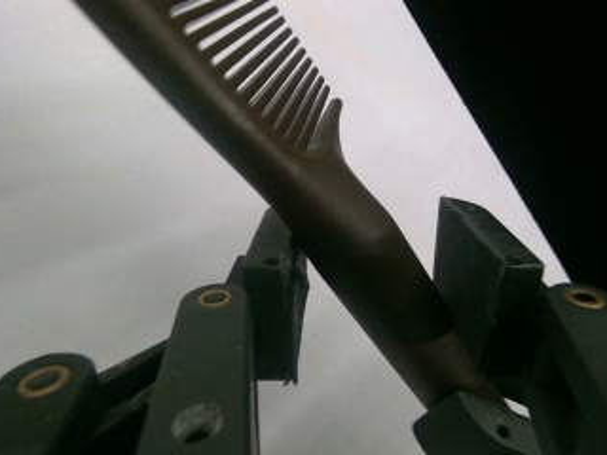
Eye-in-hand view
Seen from the camera, which is farther off, the surface at [23, 325] or the handle seen at [346, 236]? Answer in a sentence. Of the pair the surface at [23, 325] and the handle seen at [346, 236], the one farther out is the surface at [23, 325].
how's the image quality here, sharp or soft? It's a bit soft and grainy, with the dark parts losing detail.
nearer the camera? the surface at [86, 319] or the surface at [380, 404]
Answer in a sentence. When the surface at [86, 319] and the surface at [380, 404] are compared by distance to the camera, the closer is the surface at [86, 319].
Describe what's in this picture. A brown comb lies diagonally between the dark jaws of a gripper, over a pale surface with a black area at the upper right.
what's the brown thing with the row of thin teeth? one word Comb
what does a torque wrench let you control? How tightly a fastener is turned
